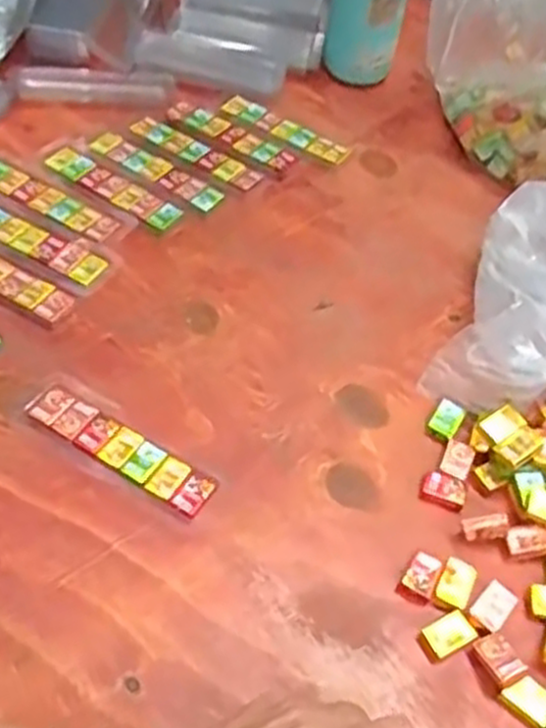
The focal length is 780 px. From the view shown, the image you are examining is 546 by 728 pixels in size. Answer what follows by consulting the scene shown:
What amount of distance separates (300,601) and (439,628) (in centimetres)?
7.3

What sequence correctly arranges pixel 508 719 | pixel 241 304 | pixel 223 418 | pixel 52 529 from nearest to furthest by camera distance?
pixel 508 719 < pixel 52 529 < pixel 223 418 < pixel 241 304

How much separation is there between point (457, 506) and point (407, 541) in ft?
0.12

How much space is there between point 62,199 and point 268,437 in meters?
0.25

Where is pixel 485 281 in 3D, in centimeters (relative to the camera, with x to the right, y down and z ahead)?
(14.6, -5.7, 54.5)

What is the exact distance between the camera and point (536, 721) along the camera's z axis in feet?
1.25

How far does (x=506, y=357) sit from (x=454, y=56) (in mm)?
302

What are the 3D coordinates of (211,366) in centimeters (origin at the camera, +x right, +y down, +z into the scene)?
(-4.0, 0.2, 50.7)

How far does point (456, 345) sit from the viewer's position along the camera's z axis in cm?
50.8

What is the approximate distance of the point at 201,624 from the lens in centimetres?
40.0

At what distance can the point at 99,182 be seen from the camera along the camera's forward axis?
1.951ft

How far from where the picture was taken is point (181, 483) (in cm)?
44.2

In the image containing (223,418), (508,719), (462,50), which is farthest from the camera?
(462,50)

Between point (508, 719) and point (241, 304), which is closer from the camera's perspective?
point (508, 719)

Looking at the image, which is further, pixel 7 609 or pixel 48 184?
pixel 48 184

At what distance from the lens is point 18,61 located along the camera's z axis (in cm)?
69.1

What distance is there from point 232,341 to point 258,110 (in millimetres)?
251

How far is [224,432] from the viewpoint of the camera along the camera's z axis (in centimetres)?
47.6

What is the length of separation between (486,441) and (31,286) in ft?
1.02

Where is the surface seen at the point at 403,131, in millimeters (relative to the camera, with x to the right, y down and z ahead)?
(116, -206, 703)

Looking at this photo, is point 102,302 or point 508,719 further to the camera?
point 102,302

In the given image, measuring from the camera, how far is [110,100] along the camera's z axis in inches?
27.08

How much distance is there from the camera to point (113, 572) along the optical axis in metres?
0.41
